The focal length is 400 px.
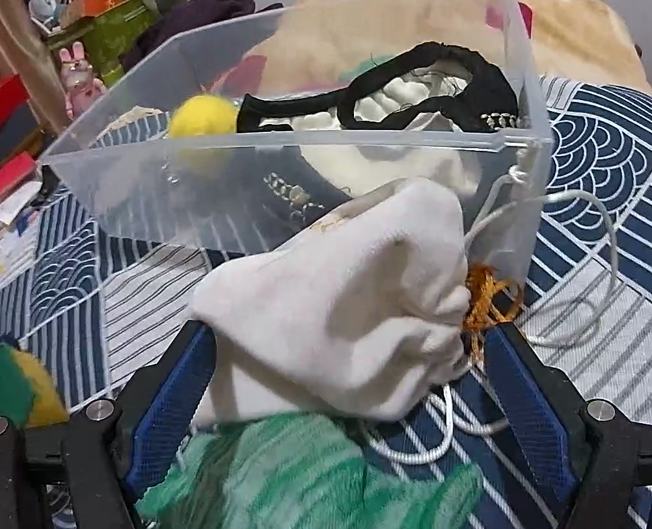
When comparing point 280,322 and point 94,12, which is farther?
point 94,12

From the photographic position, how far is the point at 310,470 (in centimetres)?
10.0

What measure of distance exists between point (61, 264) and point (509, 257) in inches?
11.01

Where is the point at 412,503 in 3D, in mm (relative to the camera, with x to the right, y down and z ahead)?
(24, 71, 101)

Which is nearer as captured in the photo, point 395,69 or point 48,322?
point 395,69

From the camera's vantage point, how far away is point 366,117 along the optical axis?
0.186 meters

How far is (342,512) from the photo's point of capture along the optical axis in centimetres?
9.2

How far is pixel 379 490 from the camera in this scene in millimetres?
106

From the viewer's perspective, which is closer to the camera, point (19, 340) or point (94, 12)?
point (19, 340)

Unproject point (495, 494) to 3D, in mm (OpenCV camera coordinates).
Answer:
(53, 76, 107)

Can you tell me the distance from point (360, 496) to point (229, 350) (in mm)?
56

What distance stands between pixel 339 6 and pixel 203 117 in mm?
116

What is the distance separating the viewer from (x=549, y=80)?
0.707 feet

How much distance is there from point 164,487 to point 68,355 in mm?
120

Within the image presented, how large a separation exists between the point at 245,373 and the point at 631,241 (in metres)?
0.163

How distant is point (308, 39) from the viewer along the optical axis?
9.66 inches

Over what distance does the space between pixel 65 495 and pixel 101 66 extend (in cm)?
160.6

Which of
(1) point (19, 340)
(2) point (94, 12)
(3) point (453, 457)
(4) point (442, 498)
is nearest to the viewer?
(4) point (442, 498)

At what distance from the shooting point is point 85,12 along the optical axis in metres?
1.074

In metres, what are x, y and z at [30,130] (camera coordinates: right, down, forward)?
(-0.875, -0.363, 0.897)

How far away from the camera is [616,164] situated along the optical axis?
15.7 centimetres

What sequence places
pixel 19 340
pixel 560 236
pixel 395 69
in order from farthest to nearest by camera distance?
pixel 19 340 > pixel 395 69 > pixel 560 236

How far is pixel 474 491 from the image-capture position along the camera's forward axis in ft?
0.326
